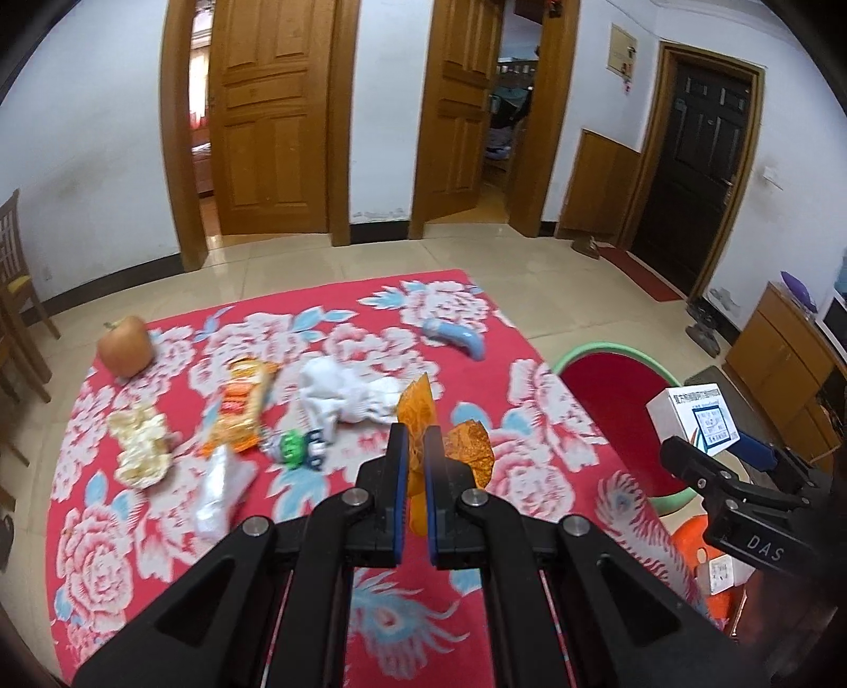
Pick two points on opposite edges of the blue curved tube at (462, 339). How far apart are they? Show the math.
True size ≈ 6.9 cm
Endpoints: (425, 320), (483, 350)
Size in the image = √((483 − 425)² + (350 − 320)²) = 65 px
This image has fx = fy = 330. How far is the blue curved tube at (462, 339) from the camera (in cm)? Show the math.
Depth = focal length × true size / size in the image = 330 × 6.9 / 65 = 35.0 cm
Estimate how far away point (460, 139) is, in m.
1.93
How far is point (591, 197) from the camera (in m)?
2.03
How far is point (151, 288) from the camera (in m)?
1.33
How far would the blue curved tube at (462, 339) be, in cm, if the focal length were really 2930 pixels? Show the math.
Depth = focal length × true size / size in the image = 2930 × 6.9 / 65 = 311.0 cm
